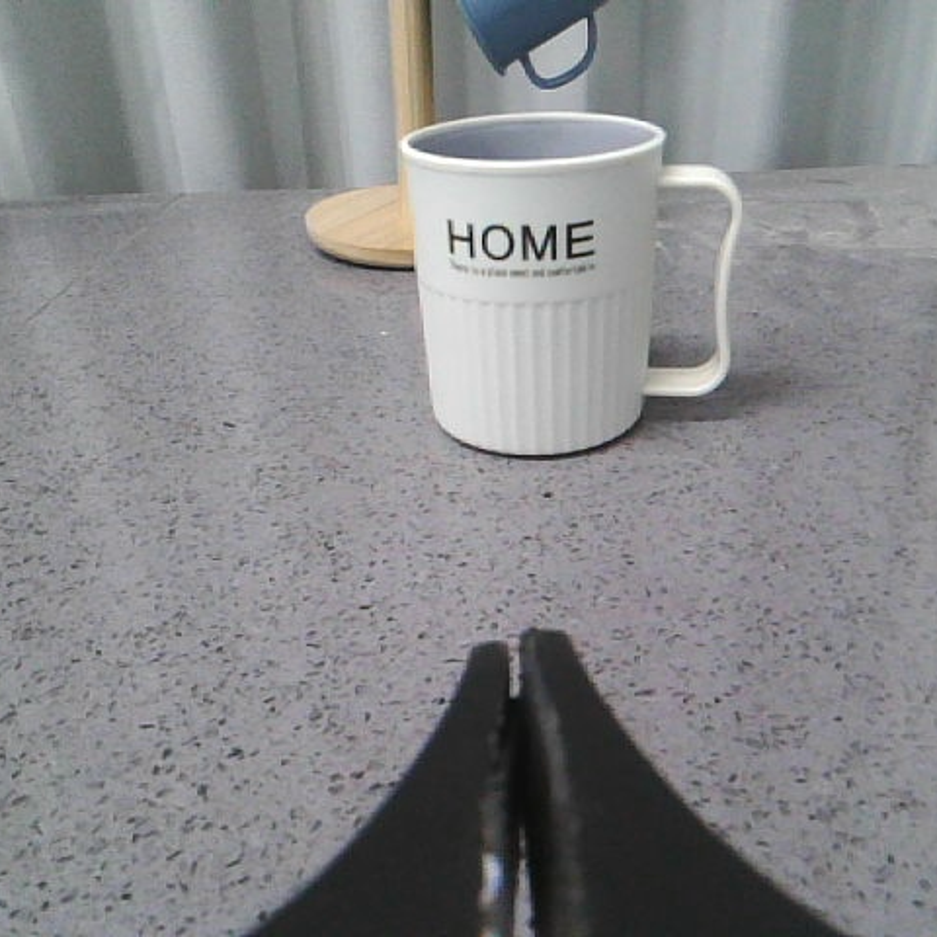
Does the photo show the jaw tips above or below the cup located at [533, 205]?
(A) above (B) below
(B) below
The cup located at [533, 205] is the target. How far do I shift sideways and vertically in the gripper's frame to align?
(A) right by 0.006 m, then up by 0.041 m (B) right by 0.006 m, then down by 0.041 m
(A) right by 0.006 m, then up by 0.041 m
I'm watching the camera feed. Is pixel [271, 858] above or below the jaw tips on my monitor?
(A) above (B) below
(B) below
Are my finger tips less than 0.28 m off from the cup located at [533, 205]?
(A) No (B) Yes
(B) Yes
